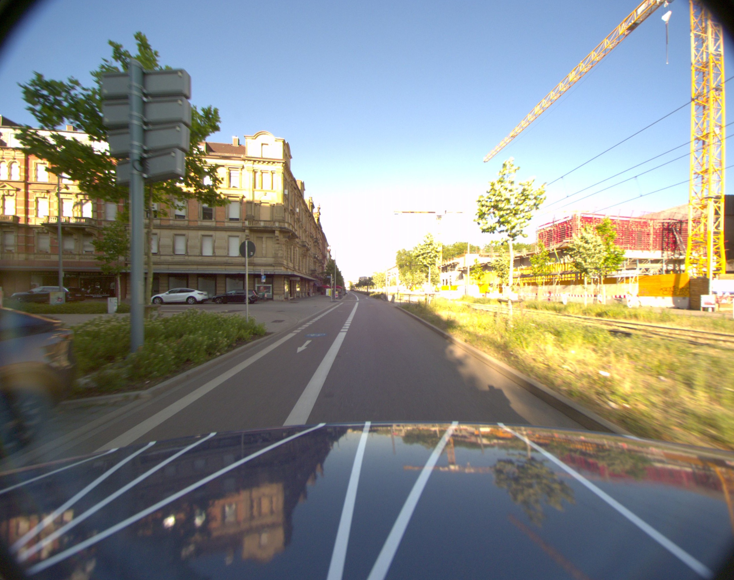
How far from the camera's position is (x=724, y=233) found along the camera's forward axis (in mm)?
38526

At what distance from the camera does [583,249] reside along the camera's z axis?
17497 mm

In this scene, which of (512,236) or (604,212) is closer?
(512,236)

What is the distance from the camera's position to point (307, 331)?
10.2 metres

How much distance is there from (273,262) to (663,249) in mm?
55927

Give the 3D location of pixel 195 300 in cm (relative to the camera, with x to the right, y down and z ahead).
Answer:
(-1660, 70, 2470)

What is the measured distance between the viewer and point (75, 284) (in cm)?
2689

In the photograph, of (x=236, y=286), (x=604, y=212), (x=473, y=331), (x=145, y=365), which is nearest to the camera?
(x=145, y=365)

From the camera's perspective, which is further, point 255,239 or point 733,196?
point 733,196

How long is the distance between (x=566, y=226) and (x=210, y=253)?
154 ft

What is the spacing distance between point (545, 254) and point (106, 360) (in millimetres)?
41264

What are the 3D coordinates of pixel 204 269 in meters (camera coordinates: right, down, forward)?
(-18.36, -2.61, 28.89)

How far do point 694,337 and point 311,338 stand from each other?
13559mm

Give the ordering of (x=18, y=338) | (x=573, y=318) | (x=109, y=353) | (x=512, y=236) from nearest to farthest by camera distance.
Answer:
(x=18, y=338), (x=109, y=353), (x=512, y=236), (x=573, y=318)

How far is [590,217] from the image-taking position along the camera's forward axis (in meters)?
35.8

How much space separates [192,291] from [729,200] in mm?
73132

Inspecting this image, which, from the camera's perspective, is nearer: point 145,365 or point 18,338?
point 18,338

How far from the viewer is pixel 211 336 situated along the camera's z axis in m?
6.78

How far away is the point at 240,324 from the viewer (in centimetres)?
853

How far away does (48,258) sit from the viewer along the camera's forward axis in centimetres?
2685

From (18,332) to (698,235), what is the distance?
57.8 m

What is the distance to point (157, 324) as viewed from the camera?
7185mm

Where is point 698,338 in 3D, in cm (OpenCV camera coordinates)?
(1162, 158, 906)
